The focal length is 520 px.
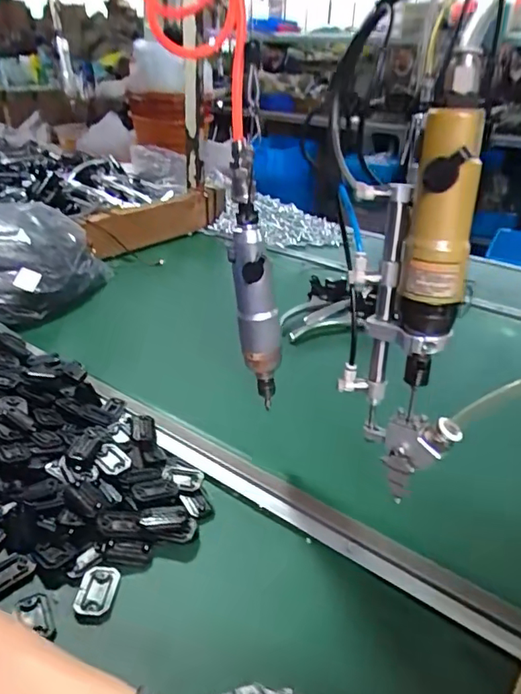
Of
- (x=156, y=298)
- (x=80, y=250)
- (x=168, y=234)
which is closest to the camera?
(x=80, y=250)

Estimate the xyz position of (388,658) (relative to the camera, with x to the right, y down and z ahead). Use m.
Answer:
(0.099, 0.242, 0.407)

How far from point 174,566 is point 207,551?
0.033m

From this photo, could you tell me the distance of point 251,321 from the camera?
1.624ft

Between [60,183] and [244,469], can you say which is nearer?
[244,469]

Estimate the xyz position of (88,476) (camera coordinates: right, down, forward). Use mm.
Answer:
(-167, 126, 511)

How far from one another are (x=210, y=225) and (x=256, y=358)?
2.823 feet

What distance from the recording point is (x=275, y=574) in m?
0.453

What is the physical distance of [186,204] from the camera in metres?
1.242

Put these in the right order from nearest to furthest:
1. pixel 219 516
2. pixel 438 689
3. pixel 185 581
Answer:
pixel 438 689 → pixel 185 581 → pixel 219 516

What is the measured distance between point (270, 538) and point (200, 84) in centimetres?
99.8

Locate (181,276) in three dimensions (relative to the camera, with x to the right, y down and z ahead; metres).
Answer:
(-0.167, -0.148, 1.109)

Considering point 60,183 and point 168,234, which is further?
point 168,234

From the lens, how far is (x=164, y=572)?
1.469 feet

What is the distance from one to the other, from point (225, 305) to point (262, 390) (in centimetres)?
55.1

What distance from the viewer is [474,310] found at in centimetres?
94.3

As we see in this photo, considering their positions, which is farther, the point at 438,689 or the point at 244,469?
the point at 244,469

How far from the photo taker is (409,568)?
445 millimetres

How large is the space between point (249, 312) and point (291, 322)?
37.3 centimetres

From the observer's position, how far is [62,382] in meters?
0.652

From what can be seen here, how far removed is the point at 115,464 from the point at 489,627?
356 mm

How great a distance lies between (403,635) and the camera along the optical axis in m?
0.414

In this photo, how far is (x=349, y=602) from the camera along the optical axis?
43.5 cm
